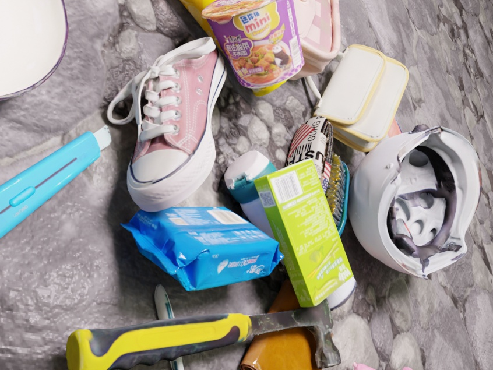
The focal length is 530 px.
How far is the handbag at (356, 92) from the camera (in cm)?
87.5
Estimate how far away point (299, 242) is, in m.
0.614
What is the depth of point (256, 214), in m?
0.641
